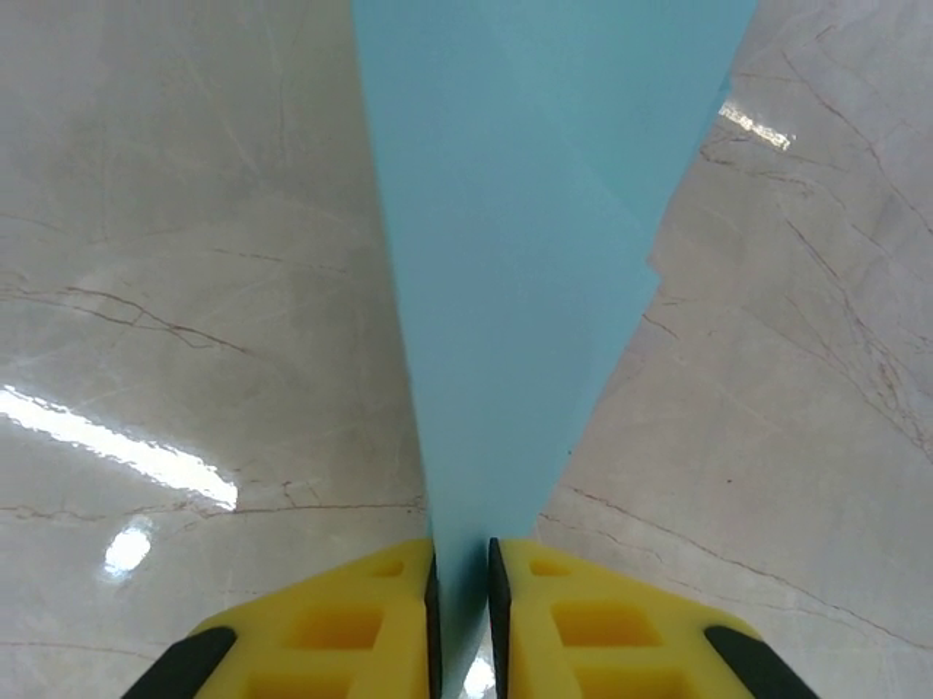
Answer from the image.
1. Tell me the sideways offset of the plain turquoise-cyan paper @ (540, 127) relative to the end effector. I need it in centimeters. Number only. Count right as positive.
1.4
2. wrist cam: the plain turquoise-cyan paper above or below the jaws' center line, how far
I need it in centimeters. Number only. Count up as positive.
6.3
3. How far must you still advance to be level with the plain turquoise-cyan paper? I need it in centimeters. Number only.
5.0
